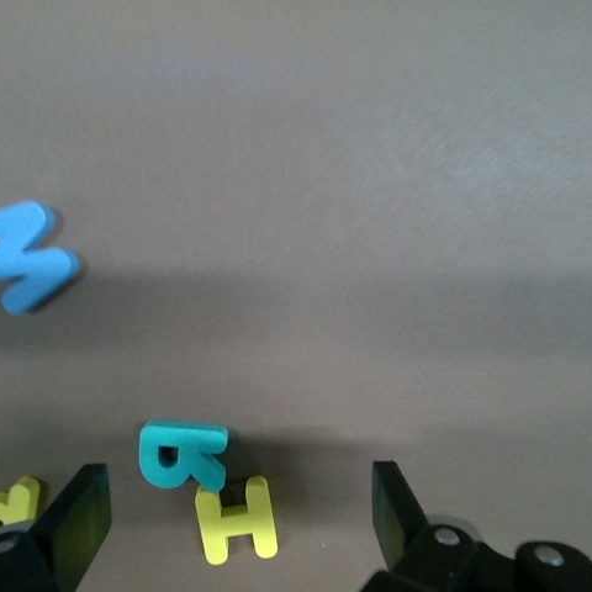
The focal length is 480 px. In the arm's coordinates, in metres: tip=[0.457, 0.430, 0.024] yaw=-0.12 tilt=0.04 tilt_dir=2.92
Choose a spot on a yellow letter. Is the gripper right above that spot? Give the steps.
Yellow letter: pixel (218, 523)
Spot straight below the gripper: (248, 439)
Error right in the image ≈ -0.010 m
Error up in the image ≈ -0.030 m
Image right, in the arm's axes = (cos(yaw), sin(yaw)) = (cos(-0.12), sin(-0.12)) = (0.993, -0.120)
Image up, in the arm's axes = (-sin(yaw), cos(yaw)) = (0.120, 0.993)
Move = error right × image right + error up × image up = -0.010 × (0.993, -0.120) + (-0.030) × (0.120, 0.993) = (-0.014, -0.029) m
Goal = tip + move = (0.457, 0.430) + (-0.014, -0.029) = (0.443, 0.401) m
Length of the move = √((-0.014)² + (-0.029)²) = 0.032 m
Lined up (within 0.02 m)? 0.032 ≥ 0.02, so no
